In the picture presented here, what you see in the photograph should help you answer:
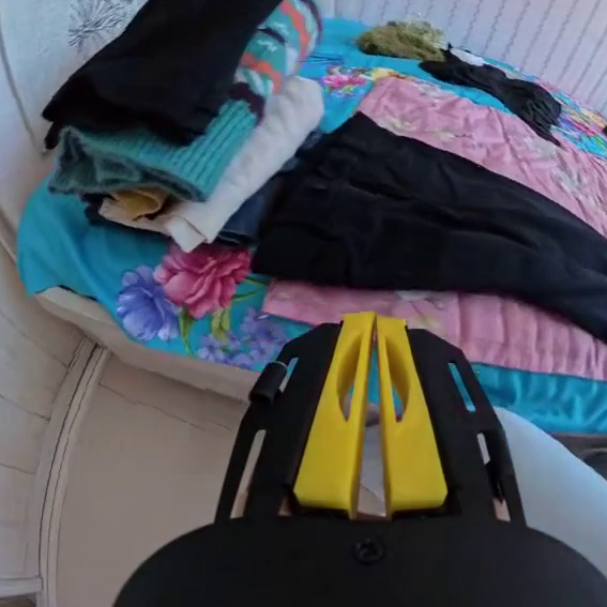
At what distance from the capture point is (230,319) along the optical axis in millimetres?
490

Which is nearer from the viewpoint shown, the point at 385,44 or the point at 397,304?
the point at 397,304

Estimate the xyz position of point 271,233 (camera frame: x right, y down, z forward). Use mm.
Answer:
(-49, -100, 438)

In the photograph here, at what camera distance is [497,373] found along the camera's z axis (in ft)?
1.325

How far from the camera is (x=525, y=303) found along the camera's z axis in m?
0.410

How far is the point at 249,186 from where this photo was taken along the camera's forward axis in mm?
455

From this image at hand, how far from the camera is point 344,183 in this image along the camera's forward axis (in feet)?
1.657

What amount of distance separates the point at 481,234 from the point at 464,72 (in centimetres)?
124.1

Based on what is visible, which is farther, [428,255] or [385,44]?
[385,44]

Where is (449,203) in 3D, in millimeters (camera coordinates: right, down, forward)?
(256, -185, 486)

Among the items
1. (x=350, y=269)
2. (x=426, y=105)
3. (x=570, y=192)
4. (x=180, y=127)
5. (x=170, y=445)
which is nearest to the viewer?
(x=180, y=127)

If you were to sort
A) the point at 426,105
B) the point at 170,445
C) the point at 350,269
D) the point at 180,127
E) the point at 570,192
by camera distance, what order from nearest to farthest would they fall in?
the point at 180,127 < the point at 350,269 < the point at 570,192 < the point at 426,105 < the point at 170,445

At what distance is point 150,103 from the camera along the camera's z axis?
28.2 centimetres

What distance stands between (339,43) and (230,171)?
158.7cm

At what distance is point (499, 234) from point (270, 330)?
17.11 inches

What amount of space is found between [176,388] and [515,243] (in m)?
1.245

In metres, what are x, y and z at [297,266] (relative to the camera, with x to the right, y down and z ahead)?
(-0.010, -0.053, 0.434)

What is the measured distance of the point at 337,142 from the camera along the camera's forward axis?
1.937 feet

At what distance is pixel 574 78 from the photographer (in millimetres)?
1385

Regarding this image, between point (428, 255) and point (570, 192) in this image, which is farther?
point (570, 192)

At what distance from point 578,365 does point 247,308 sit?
579mm

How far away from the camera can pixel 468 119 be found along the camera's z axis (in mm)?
790

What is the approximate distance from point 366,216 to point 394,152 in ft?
0.883
